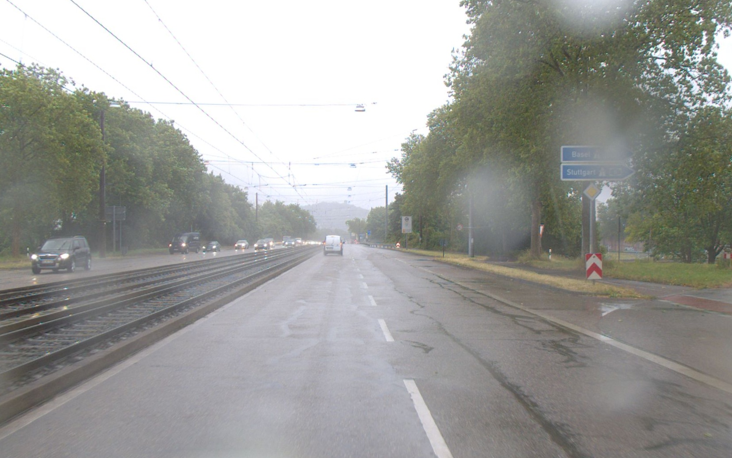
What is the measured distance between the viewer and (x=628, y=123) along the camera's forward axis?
35.8m

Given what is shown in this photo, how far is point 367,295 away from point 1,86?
136 ft

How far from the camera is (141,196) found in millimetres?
76642

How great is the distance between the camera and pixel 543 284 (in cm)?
2460

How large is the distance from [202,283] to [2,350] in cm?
1548

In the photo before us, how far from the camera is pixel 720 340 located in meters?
11.5

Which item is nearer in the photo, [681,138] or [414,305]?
[414,305]

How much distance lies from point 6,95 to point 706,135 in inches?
1675

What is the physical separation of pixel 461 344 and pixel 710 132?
99.0 ft

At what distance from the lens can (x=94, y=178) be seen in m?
61.2

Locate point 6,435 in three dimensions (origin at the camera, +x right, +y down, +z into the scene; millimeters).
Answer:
(-2797, 1534, 5650)

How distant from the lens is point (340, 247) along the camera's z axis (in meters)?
64.8

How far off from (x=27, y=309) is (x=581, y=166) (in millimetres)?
17535

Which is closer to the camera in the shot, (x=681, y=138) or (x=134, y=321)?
(x=134, y=321)

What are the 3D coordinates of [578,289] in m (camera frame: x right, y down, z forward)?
(6.44, 1.75, 21.53)

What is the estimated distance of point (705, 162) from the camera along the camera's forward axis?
3626cm

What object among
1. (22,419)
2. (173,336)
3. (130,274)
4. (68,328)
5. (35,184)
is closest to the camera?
(22,419)

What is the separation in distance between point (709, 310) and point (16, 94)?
44.7 metres

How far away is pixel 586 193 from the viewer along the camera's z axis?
21.9 meters

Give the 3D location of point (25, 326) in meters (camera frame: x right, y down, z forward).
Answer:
(-6.30, 1.73, 13.46)

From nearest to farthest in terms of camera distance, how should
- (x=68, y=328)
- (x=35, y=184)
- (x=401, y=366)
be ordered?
(x=401, y=366), (x=68, y=328), (x=35, y=184)

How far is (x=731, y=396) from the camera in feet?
23.7

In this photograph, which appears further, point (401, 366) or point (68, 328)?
point (68, 328)
